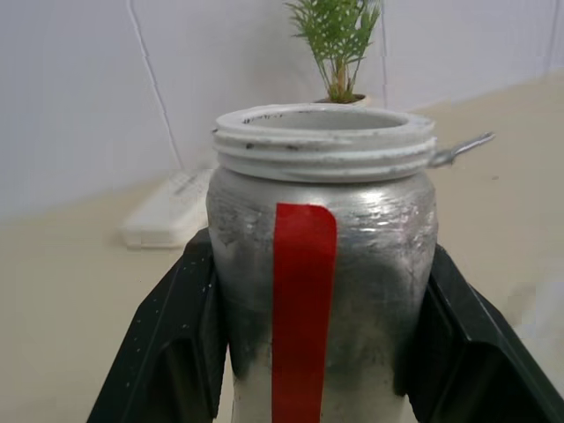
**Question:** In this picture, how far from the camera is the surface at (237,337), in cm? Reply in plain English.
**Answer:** The depth at the surface at (237,337) is 7 centimeters.

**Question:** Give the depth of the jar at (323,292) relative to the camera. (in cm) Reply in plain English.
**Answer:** The distance from the camera to the jar at (323,292) is 6 centimeters.

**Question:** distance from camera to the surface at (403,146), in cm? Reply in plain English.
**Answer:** Looking through the camera, the surface at (403,146) is about 6 centimeters away.

